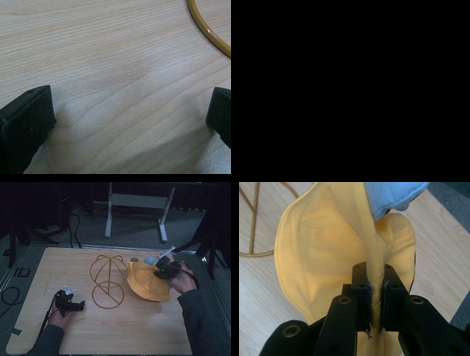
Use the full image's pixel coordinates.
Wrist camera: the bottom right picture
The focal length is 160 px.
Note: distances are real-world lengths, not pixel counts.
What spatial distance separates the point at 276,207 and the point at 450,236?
0.37 metres

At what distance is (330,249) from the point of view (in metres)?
0.14

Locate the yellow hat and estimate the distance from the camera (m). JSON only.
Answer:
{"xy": [322, 247], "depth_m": 0.147}

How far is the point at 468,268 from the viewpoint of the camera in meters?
0.36

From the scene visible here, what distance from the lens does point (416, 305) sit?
6.8 cm

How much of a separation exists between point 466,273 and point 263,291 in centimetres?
41.7

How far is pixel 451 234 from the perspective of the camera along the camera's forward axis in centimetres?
36.4

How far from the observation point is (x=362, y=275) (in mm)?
91

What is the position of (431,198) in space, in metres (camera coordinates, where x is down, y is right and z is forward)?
(-0.169, 0.184, 0.371)

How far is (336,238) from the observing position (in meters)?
0.14

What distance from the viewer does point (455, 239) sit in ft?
1.20

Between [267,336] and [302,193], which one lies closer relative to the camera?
[267,336]

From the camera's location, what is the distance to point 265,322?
245 mm

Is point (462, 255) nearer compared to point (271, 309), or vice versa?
point (271, 309)

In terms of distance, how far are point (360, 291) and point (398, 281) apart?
22 mm

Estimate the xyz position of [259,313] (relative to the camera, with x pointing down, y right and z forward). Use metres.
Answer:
(0.069, -0.148, 0.245)

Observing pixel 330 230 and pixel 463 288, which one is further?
pixel 463 288

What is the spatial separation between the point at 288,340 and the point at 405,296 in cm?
5.3
